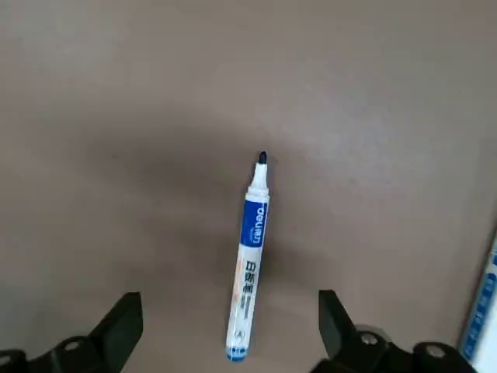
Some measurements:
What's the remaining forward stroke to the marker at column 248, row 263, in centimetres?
3 cm
